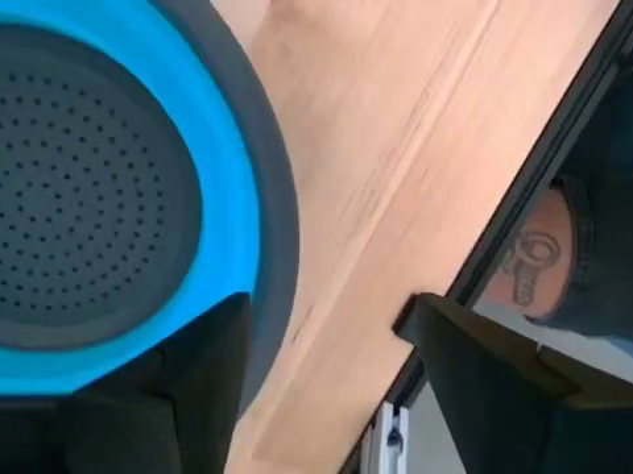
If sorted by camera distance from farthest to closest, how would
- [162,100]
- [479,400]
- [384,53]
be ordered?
1. [384,53]
2. [162,100]
3. [479,400]

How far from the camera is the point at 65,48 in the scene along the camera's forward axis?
0.17 m

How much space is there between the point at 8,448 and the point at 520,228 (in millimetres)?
260

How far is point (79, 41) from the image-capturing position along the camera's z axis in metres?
0.17

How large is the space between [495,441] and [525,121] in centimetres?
20.2

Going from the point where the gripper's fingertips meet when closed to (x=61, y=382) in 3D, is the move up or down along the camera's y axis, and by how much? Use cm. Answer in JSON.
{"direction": "down", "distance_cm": 4.9}

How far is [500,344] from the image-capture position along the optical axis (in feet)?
0.25

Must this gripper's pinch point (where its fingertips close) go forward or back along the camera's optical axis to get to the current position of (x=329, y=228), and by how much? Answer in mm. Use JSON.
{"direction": "forward", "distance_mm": 114}

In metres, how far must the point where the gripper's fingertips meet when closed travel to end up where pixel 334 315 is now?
0.13

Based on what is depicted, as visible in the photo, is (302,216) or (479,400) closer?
(479,400)

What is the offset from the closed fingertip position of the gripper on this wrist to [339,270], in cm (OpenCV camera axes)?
(0.7, -0.2, 12.3)

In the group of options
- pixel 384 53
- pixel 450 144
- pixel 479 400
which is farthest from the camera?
pixel 450 144

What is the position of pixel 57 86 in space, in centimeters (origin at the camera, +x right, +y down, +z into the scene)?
(-10.8, -6.3, 17.2)

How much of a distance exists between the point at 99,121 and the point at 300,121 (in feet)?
0.29

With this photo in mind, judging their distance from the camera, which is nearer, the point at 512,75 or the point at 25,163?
the point at 25,163

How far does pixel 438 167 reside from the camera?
0.23 meters

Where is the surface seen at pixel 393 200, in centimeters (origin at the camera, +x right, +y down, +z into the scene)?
(4.0, -1.9, 22.8)

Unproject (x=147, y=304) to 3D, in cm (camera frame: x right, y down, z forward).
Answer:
(-8.5, 3.4, 20.9)

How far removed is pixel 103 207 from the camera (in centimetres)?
19.1

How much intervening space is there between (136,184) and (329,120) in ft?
0.31

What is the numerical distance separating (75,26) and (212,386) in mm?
161

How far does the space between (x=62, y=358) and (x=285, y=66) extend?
17.6 centimetres

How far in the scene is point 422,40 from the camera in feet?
0.68

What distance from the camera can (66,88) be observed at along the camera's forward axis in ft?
0.57

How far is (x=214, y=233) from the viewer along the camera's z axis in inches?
7.78

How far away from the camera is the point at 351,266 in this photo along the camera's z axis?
0.767 feet

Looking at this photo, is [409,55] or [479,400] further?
[409,55]
